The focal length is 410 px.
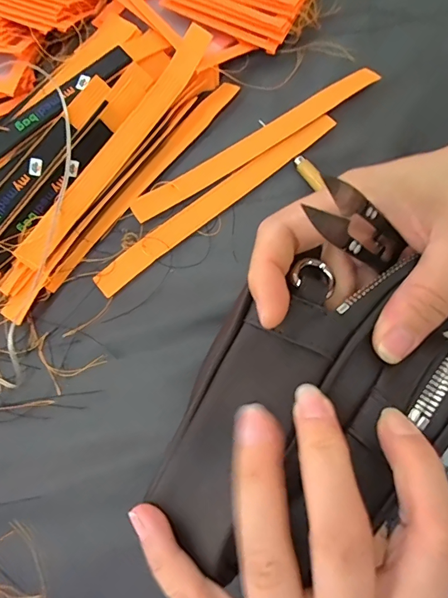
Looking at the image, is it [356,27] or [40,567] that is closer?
[40,567]

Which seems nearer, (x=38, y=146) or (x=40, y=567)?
(x=40, y=567)

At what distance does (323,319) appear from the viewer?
0.574 ft

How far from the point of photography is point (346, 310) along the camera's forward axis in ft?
0.583

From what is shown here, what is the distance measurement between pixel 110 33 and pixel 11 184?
14.8 cm

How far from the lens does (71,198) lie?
1.005 ft

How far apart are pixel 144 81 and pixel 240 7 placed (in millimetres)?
100

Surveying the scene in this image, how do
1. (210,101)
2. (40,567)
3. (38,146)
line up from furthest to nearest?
(210,101), (38,146), (40,567)

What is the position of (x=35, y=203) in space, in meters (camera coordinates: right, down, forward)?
(-0.143, -0.072, 0.310)

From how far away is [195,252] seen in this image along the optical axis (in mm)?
316

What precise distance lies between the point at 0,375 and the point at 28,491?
0.274 ft

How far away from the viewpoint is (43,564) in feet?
0.894

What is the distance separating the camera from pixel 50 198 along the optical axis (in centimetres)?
31.2

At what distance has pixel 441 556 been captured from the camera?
12.8 cm

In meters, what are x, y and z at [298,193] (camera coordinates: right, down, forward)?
(0.059, -0.084, 0.325)

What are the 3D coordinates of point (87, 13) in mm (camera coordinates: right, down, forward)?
(-113, -235, 338)

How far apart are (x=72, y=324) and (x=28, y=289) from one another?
1.64 inches

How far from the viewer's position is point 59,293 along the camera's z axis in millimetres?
313

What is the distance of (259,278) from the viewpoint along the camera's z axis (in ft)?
0.555

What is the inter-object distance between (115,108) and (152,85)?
3.5cm

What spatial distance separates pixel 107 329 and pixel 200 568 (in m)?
0.184

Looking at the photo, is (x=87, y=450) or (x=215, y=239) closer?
(x=87, y=450)

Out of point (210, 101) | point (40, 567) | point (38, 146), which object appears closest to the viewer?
point (40, 567)
